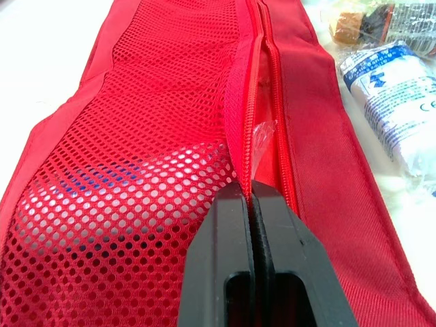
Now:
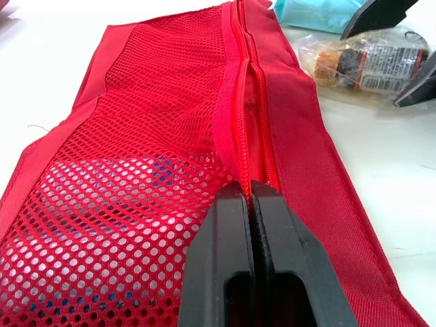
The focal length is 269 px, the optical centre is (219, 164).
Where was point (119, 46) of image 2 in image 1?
[128, 17]
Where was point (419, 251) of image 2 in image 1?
out of view
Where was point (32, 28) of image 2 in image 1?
out of view
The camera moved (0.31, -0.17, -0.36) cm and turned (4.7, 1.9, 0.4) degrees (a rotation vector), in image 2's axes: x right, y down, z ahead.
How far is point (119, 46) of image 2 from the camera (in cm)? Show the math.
In image 1: (128, 17)
Lens distortion: small
Corrected for the turn = (128, 17) rotated by (-4.7, -1.9, -0.4) degrees = (121, 44)
Shift in x = 121 − 119 = 2 px, too small to triangulate
Estimated depth ≈ 23.1 cm
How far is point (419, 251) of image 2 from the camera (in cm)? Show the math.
In image 1: out of view, so can't triangulate
Estimated depth ≈ 10.6 cm
